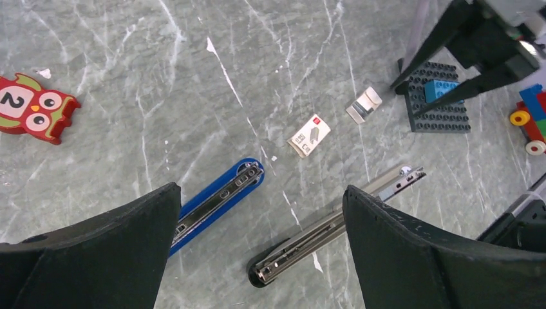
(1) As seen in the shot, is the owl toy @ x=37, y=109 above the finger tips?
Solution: yes
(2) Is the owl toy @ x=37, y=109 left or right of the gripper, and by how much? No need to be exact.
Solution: left: 21 cm
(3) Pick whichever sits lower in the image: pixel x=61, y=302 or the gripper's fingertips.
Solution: pixel x=61, y=302
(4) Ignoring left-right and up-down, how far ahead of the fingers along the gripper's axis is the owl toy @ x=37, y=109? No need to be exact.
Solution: 11 cm
